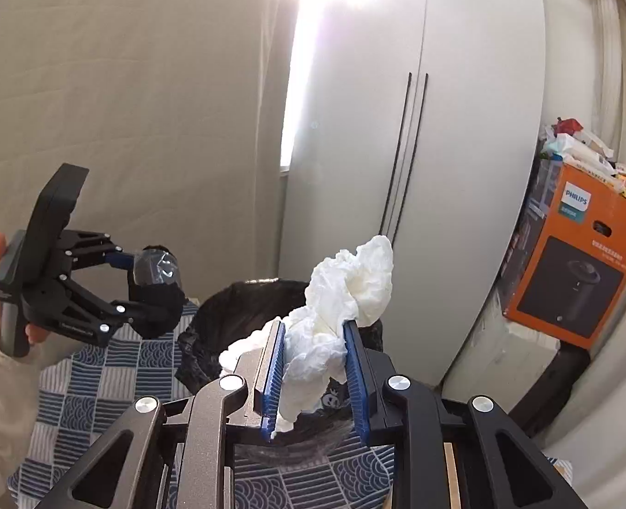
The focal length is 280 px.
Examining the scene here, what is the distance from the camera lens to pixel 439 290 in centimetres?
111.1

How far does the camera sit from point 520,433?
0.048m

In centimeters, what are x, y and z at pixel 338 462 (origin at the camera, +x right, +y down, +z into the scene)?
(3.8, 30.4, 33.4)

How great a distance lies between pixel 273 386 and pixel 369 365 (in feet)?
0.106

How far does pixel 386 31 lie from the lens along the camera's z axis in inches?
32.63

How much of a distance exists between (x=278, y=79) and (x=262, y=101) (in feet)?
0.540

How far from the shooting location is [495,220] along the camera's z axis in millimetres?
912

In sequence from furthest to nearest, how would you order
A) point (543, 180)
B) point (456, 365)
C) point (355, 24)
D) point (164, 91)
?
point (456, 365) → point (355, 24) → point (543, 180) → point (164, 91)

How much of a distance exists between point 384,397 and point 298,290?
14.37 inches

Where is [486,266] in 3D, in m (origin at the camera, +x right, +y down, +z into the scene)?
(0.696, 0.044, 0.984)

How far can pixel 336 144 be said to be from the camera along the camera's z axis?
3.643 ft

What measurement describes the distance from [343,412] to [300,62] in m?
1.260

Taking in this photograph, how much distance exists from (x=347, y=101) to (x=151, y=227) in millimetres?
882

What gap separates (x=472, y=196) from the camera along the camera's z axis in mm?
925

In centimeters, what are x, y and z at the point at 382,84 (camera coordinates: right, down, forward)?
(27.1, -65.7, 93.1)

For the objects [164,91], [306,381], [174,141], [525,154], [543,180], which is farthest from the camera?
[525,154]

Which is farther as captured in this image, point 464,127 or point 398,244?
point 398,244

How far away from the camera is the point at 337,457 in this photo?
1.118 ft

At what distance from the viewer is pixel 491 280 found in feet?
3.256

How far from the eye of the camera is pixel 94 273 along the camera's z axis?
0.425 metres

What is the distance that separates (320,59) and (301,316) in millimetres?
1211

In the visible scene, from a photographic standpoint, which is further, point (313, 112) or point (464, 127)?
point (313, 112)
